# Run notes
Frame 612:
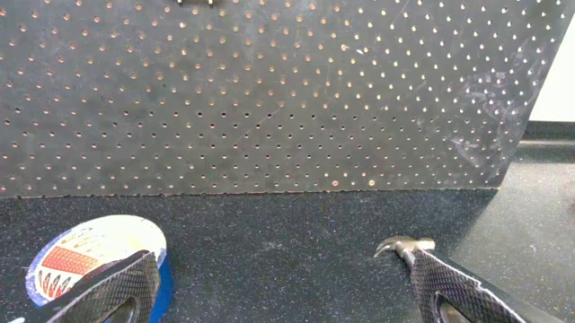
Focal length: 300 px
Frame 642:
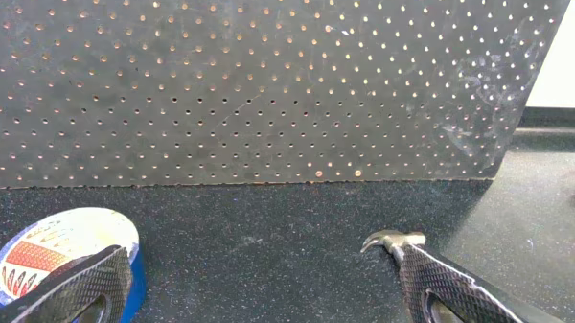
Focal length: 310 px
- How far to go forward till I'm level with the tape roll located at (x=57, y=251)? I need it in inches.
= 4.3
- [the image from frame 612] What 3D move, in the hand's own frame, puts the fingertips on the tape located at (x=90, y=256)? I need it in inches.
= left by 6.8; down by 4.6; forward by 4.3
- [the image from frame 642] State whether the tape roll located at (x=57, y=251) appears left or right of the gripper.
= left
